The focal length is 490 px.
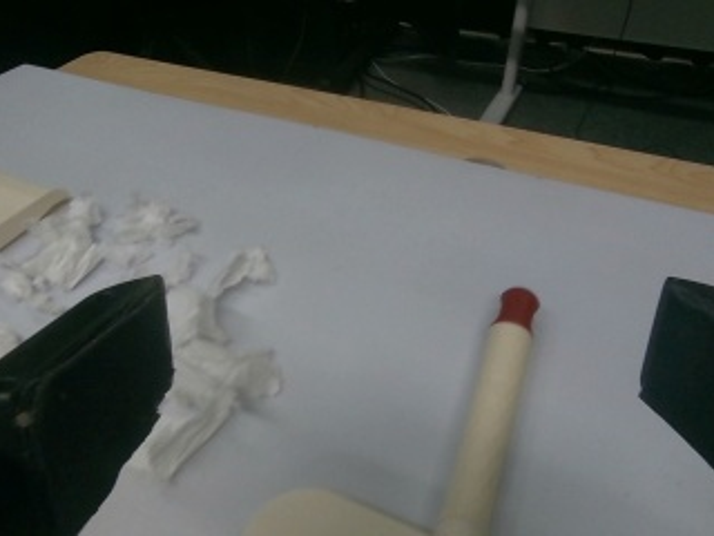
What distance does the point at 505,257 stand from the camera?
0.32 meters

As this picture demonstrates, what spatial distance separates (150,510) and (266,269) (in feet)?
0.50

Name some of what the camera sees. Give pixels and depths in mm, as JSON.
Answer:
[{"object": "paper scraps", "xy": [197, 320], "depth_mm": 256}]

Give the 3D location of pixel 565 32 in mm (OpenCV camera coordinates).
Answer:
(663, -749, 1532)

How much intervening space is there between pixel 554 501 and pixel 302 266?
0.640ft

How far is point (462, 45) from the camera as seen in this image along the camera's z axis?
189.3 cm

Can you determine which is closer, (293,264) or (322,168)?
(293,264)

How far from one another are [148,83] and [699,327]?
0.62m

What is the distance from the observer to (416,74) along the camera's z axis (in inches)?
74.06

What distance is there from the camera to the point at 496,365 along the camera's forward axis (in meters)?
0.25

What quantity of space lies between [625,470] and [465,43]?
195.3cm

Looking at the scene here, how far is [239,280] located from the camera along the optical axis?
0.31m

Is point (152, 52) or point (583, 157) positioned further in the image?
point (152, 52)

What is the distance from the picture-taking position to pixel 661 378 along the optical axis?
83 mm

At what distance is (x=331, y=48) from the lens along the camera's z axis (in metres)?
1.70

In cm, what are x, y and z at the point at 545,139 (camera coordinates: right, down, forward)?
(17.6, -12.0, 45.1)

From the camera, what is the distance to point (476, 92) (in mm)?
1765

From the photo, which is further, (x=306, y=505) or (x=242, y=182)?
(x=242, y=182)
